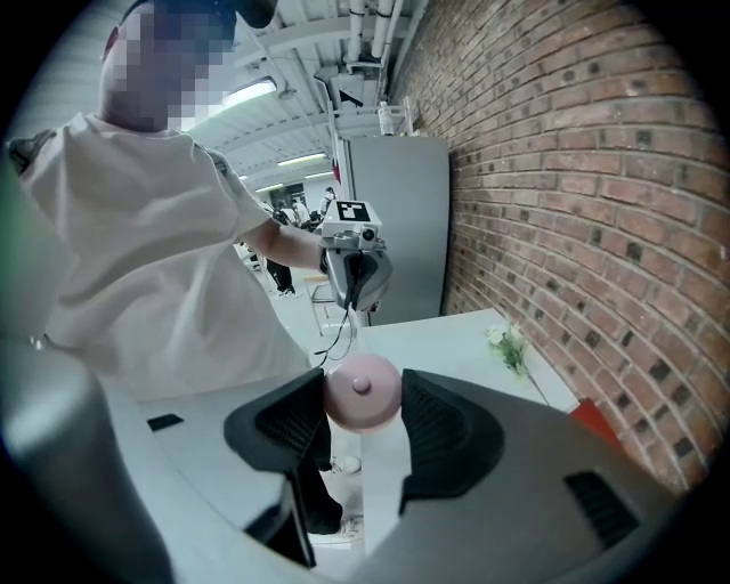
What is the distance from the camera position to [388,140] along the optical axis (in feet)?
2.161

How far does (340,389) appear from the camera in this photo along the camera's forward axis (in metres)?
0.093

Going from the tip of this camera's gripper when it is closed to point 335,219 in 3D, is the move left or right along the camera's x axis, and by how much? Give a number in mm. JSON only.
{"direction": "left", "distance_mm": 40}

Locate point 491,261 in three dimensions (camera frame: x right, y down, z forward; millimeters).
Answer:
(548, -121, 657)

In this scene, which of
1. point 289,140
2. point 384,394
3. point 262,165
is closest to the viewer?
point 384,394

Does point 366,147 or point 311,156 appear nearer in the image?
point 366,147

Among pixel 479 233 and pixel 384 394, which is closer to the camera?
pixel 384 394

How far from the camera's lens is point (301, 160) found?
3.721 m

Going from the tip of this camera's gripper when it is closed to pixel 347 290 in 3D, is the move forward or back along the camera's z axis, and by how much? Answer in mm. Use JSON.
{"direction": "forward", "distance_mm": 80}

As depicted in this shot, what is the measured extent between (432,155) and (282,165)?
15.617 ft

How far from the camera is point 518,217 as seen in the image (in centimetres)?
46.1

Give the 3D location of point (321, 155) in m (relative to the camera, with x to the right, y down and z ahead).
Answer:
(-1.169, -3.447, 3.716)

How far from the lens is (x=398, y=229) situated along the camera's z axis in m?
0.862

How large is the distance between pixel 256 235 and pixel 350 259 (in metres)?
0.282

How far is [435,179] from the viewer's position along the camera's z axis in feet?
2.459

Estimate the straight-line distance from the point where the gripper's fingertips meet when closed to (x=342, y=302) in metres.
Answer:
0.089

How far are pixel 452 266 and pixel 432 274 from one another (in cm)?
15.1

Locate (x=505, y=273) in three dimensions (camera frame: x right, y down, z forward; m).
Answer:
(0.554, -0.064, 0.575)

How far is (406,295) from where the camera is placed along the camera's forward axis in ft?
3.446

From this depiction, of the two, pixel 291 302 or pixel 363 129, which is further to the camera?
pixel 291 302

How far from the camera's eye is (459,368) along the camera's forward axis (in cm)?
44.8

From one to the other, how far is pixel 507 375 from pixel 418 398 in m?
0.531

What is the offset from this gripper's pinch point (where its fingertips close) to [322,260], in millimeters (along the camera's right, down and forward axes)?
(-66, -100, 169)

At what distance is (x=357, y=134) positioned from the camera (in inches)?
45.03

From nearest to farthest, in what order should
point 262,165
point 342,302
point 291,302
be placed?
1. point 342,302
2. point 291,302
3. point 262,165

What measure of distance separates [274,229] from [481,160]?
0.851 m

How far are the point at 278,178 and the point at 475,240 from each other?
508.9cm
